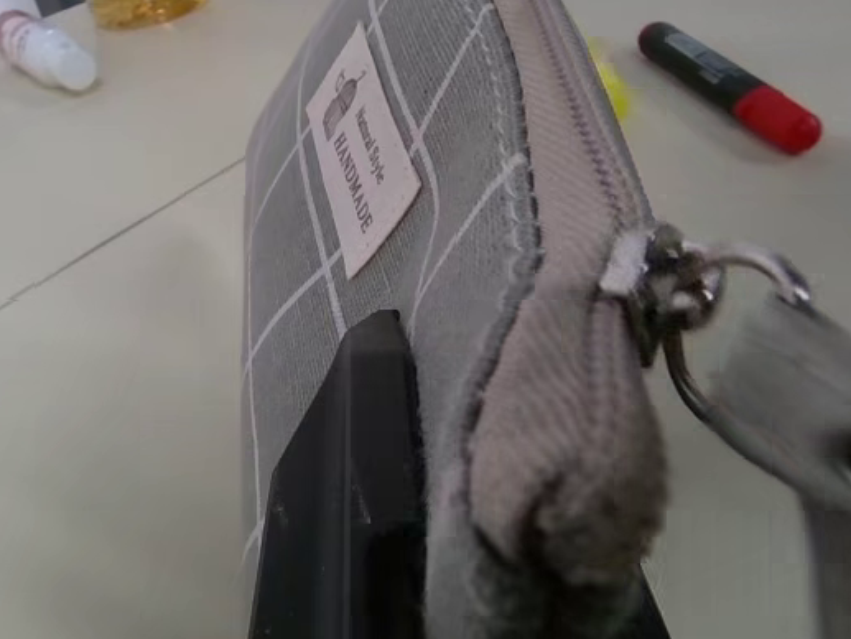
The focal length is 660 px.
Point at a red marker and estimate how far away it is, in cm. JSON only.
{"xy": [781, 121], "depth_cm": 25.3}
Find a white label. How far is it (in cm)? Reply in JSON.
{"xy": [371, 178], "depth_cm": 13.1}
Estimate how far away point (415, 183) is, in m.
0.114
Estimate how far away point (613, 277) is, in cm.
6.6
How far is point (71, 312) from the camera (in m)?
0.241
